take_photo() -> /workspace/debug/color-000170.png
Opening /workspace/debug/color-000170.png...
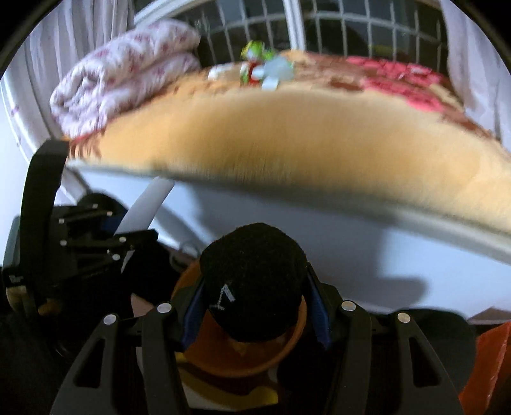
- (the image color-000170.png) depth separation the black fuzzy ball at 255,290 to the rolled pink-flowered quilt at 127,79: 31.2 cm
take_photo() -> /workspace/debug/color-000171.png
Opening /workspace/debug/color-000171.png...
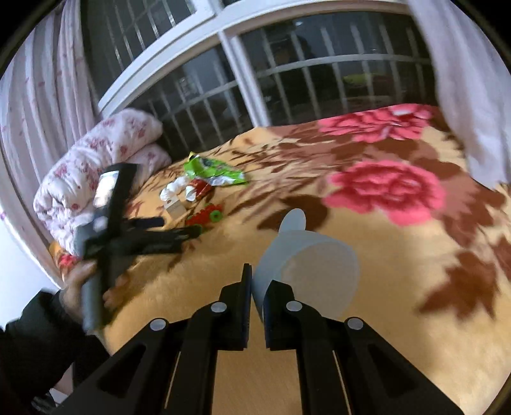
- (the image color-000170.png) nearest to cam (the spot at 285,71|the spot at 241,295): the spot at 241,295
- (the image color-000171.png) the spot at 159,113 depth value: 80.1 cm
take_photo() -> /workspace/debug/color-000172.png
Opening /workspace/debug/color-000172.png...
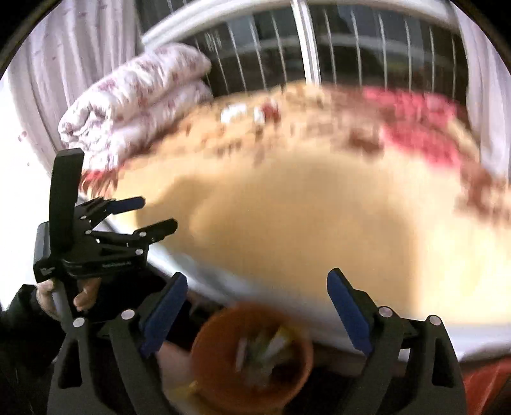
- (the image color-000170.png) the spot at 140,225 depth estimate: 18.4 cm
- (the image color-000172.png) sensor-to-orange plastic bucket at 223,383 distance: 33.9 cm
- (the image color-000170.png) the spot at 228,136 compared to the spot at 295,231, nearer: the spot at 228,136
